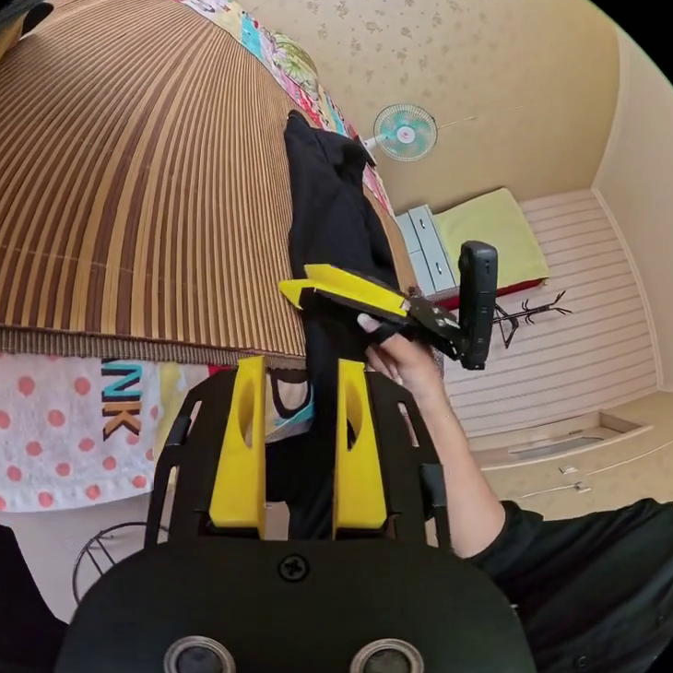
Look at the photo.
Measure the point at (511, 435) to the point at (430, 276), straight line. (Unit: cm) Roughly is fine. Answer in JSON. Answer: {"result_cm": 196}
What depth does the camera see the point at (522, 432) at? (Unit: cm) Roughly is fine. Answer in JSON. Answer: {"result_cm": 239}
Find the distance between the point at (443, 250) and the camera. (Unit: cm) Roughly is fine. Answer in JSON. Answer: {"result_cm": 234}
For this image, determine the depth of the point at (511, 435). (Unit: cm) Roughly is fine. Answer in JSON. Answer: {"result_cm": 245}
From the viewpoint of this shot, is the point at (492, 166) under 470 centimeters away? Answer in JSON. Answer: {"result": true}
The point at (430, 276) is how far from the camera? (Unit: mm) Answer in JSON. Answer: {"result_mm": 2369}
